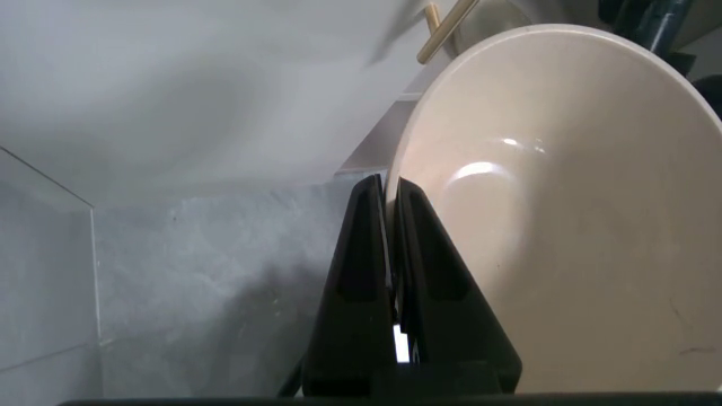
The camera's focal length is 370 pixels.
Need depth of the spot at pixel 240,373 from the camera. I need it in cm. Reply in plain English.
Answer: The spot at pixel 240,373 sits 70.4 cm from the camera.
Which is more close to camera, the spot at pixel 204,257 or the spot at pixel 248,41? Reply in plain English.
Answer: The nearer to the camera, of the spot at pixel 204,257 and the spot at pixel 248,41, is the spot at pixel 248,41.
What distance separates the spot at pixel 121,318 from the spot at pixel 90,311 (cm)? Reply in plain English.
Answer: As the crow flies, the spot at pixel 121,318 to the spot at pixel 90,311 is 5.4 cm.
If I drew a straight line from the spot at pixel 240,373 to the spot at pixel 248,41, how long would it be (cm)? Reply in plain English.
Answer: The Euclidean distance from the spot at pixel 240,373 to the spot at pixel 248,41 measures 63.5 cm.
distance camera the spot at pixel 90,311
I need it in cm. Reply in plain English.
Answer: Seen from the camera, the spot at pixel 90,311 lies at a depth of 61.2 cm.
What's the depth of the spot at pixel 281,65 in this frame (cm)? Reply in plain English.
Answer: The spot at pixel 281,65 lies at roughly 31.5 cm from the camera.
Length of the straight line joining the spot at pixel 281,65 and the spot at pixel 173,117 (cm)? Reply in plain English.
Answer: The Euclidean distance from the spot at pixel 281,65 to the spot at pixel 173,117 measures 12.7 cm.
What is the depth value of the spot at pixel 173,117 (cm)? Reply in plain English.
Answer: Relative to the camera, the spot at pixel 173,117 sits at a depth of 35.7 cm.
